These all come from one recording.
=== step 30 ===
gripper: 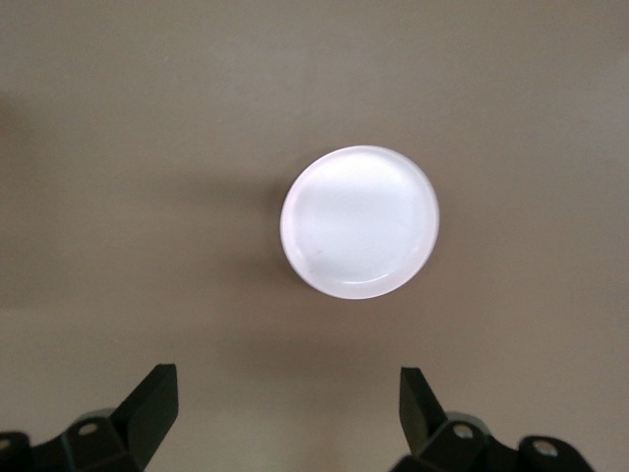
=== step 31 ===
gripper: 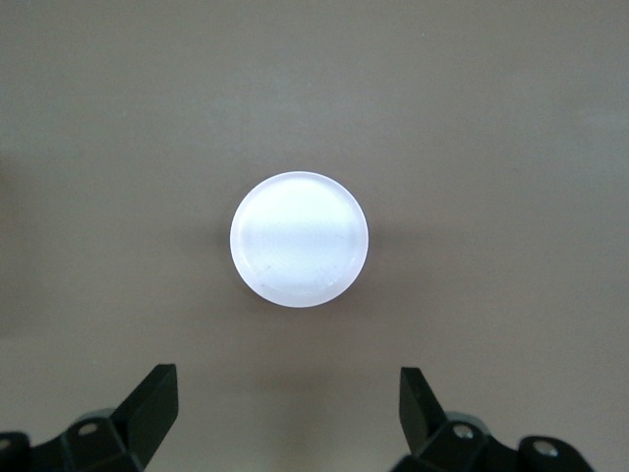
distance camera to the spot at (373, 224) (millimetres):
533
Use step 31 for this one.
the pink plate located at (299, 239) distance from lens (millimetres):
526
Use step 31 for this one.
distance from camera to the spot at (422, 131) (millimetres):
516
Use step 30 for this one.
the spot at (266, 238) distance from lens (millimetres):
465
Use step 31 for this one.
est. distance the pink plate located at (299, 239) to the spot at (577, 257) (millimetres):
413
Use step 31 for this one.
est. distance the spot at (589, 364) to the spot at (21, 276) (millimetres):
845
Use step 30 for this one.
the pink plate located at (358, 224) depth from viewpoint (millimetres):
462
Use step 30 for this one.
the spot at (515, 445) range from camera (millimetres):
539
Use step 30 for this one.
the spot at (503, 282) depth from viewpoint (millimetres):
497
